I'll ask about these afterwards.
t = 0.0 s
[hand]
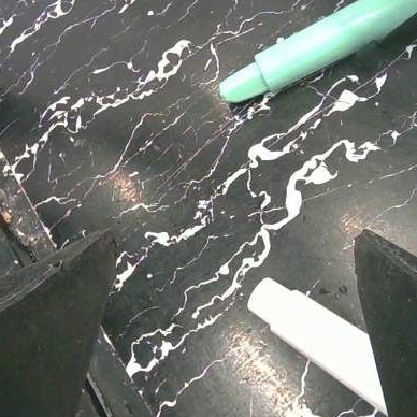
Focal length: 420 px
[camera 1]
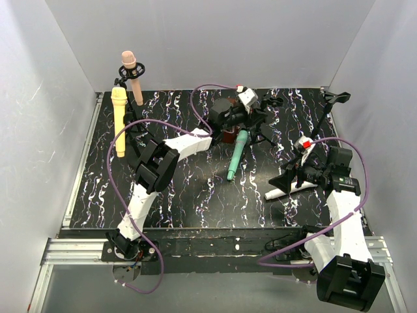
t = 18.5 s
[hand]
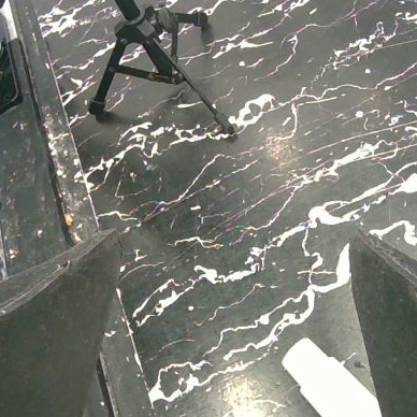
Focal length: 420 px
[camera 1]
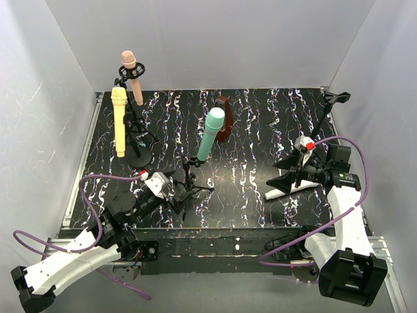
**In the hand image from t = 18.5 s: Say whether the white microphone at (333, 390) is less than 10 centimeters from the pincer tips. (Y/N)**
N

